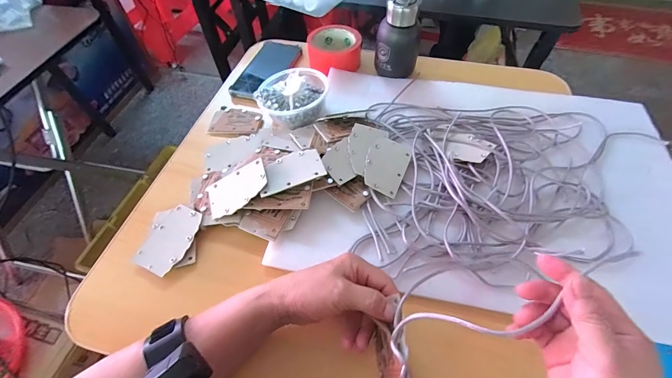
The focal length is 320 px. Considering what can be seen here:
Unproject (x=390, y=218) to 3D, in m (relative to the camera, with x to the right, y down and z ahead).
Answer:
(0.068, 0.036, 0.397)

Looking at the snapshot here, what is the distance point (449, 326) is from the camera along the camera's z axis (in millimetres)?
314

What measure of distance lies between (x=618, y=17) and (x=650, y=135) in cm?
219.7

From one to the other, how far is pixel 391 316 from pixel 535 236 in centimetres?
21.4

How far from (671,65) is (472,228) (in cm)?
218.1

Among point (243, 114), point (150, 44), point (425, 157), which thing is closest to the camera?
point (425, 157)

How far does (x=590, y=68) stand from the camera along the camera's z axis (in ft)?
5.622

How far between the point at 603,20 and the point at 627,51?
0.280m

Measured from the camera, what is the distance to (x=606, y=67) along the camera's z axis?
1.716 meters

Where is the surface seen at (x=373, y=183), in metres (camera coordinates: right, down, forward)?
(0.048, -0.007, 0.410)

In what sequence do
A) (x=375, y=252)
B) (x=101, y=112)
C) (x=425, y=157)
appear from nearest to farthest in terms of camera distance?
(x=375, y=252) < (x=425, y=157) < (x=101, y=112)

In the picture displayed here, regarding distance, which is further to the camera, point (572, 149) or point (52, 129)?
point (52, 129)

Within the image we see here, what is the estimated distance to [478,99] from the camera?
0.515 m

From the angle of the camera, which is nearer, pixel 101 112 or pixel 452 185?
pixel 452 185

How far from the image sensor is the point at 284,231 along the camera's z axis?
0.391 metres

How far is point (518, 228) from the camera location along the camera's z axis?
0.377 meters

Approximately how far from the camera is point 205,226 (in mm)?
406

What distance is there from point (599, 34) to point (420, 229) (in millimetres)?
2280

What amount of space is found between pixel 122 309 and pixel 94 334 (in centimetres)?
3.5

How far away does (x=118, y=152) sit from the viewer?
1445 mm

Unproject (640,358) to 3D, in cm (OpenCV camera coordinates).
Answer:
(20.1, 11.2, 21.1)

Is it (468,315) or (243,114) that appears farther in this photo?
(243,114)

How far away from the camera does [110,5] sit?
4.633 feet
